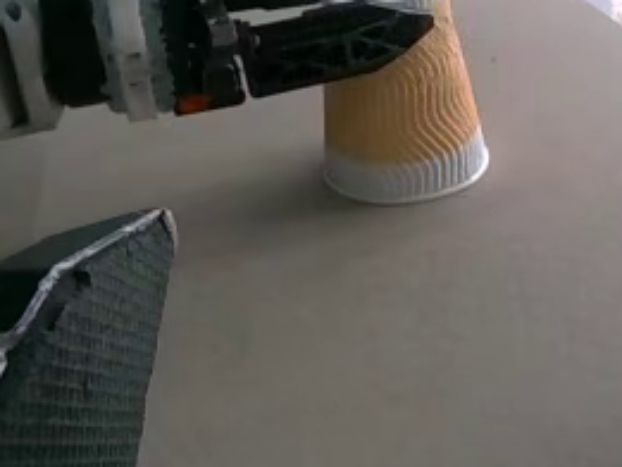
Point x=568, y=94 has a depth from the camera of 0.48 metres.
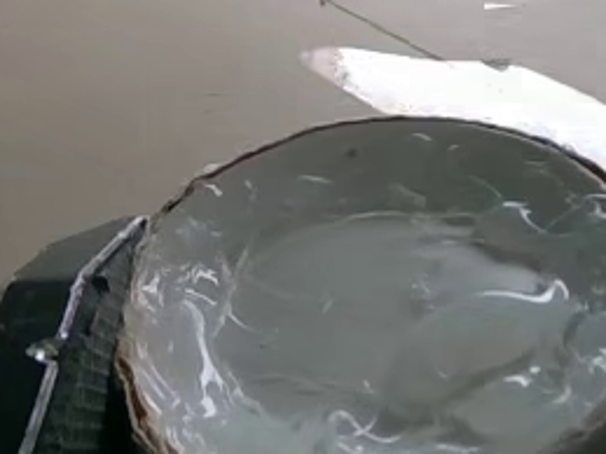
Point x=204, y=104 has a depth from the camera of 0.31 metres.
